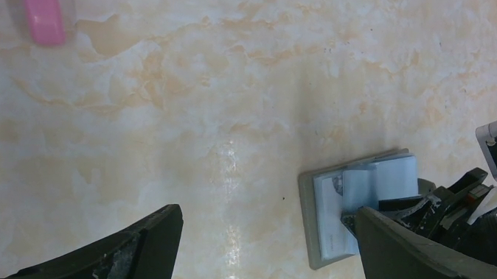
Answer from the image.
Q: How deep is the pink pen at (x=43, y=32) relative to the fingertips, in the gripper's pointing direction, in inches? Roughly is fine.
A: 5
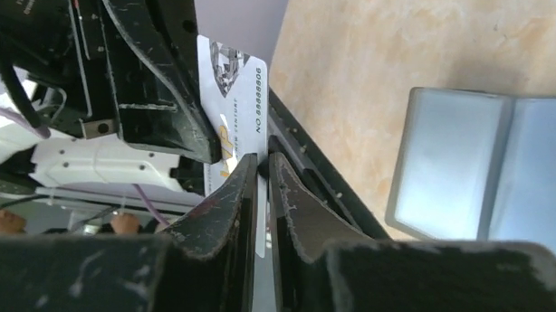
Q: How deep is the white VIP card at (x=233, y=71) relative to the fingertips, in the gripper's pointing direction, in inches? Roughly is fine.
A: 1
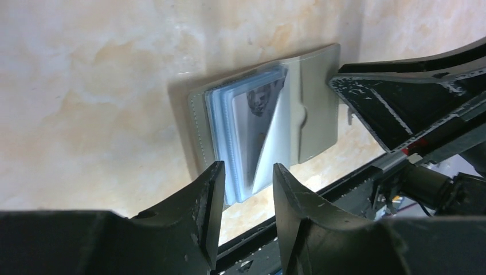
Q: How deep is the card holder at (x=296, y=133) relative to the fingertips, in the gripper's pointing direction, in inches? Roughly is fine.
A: 3
